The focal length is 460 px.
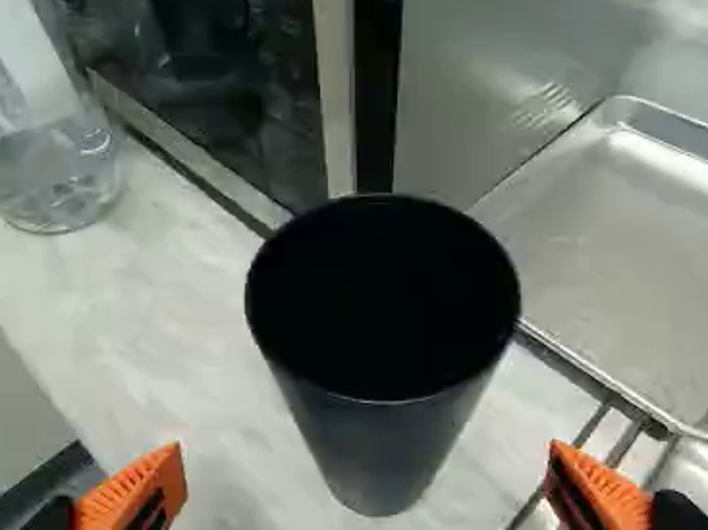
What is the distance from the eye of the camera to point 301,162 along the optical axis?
0.933ft

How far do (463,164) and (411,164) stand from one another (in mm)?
70

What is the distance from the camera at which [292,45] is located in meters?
0.23

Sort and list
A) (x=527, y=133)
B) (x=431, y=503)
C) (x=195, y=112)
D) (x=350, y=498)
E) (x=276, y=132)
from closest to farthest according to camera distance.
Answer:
(x=350, y=498) → (x=431, y=503) → (x=276, y=132) → (x=195, y=112) → (x=527, y=133)

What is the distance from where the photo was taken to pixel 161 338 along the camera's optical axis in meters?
0.34

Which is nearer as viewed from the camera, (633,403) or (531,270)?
(633,403)

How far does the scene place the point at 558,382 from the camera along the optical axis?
304mm

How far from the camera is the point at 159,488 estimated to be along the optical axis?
15.1 cm

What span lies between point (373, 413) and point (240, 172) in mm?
272

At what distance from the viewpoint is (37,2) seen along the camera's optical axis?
0.32 metres

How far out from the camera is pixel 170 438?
28.8 centimetres

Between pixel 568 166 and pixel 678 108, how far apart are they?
145 millimetres

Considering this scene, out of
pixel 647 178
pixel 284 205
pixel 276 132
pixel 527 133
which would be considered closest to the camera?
pixel 276 132

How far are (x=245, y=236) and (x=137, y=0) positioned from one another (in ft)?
0.56

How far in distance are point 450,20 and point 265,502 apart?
27.7 centimetres

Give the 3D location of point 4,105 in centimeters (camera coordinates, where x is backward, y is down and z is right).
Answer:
(-32.3, -10.1, -22.6)

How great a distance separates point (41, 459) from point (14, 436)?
12.4 cm

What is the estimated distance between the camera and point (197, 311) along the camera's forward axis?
35.8 centimetres

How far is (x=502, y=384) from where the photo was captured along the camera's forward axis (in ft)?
1.00

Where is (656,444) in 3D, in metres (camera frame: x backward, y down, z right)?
(-0.273, 0.114, 0.193)

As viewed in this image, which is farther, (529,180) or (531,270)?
(529,180)

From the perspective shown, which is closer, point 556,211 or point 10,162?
point 10,162

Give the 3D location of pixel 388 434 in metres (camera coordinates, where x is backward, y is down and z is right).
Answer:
(-0.137, 0.053, 0.011)
